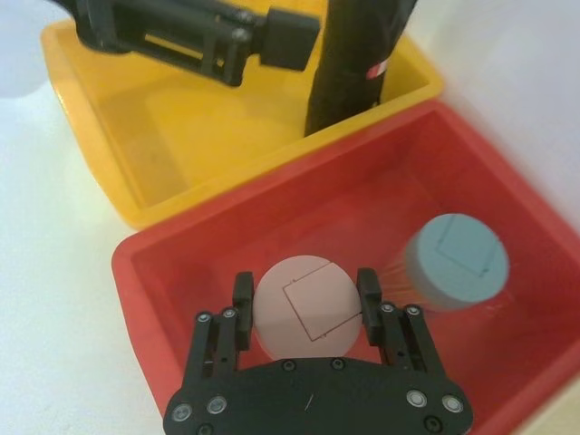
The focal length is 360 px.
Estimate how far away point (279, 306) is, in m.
0.166
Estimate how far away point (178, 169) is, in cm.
28.8
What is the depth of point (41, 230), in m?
0.260
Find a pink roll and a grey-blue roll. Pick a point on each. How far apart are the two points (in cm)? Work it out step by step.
Pink roll: pixel (304, 309), depth ~ 16.5 cm
Grey-blue roll: pixel (455, 258), depth ~ 18.5 cm
Difference in the image plane ~ 8.2 cm
Depth difference = 18.5 - 16.5 = 2.0 cm
Straight-line distance = sqrt(difference in the image plane**2 + depth difference**2) = sqrt(8.2**2 + 2.0**2) = 8.4 cm
